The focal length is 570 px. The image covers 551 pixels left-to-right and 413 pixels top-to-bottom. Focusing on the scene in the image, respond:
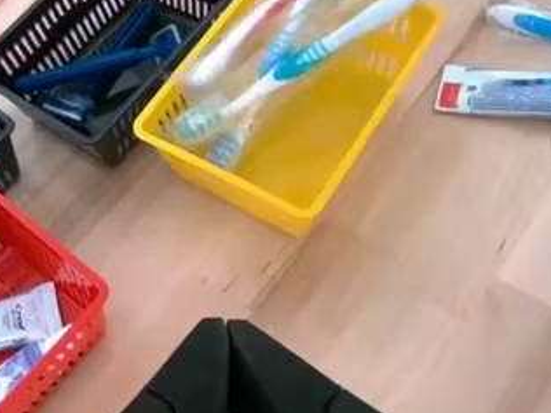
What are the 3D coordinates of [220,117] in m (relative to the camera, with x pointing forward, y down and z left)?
(0.331, -0.051, 0.033)

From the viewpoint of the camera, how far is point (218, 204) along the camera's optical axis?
348mm

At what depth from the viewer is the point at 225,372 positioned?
8.1cm

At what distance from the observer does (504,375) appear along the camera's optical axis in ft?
0.98

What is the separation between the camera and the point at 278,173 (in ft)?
1.17

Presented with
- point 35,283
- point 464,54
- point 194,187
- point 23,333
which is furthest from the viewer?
point 464,54

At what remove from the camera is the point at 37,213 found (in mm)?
346

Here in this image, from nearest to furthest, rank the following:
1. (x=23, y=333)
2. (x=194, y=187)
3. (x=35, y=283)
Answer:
(x=23, y=333)
(x=35, y=283)
(x=194, y=187)

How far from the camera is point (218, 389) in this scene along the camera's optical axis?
75mm

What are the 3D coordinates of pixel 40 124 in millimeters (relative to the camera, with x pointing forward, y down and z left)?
(374, -57, 162)

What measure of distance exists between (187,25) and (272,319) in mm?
229

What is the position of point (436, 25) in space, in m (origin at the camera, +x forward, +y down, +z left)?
(0.338, -0.099, -0.086)

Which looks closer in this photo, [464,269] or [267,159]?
[464,269]

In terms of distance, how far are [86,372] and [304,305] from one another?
0.416 ft

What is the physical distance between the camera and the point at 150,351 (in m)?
0.30

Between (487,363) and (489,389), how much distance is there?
0.52 inches

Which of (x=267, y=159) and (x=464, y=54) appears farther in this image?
(x=464, y=54)

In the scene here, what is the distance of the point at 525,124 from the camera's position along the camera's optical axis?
1.229ft

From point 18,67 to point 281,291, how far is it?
0.753ft

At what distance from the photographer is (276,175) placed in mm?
355

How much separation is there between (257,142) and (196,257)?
8.6 centimetres

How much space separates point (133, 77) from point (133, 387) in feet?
0.71

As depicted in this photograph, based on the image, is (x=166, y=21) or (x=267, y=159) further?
(x=166, y=21)
